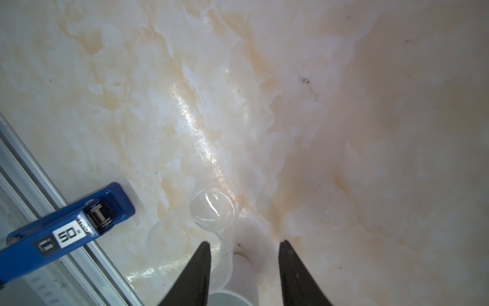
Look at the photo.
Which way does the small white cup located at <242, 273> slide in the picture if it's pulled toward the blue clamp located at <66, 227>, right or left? Left.
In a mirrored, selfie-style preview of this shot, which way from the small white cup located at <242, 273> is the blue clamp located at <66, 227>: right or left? Right.
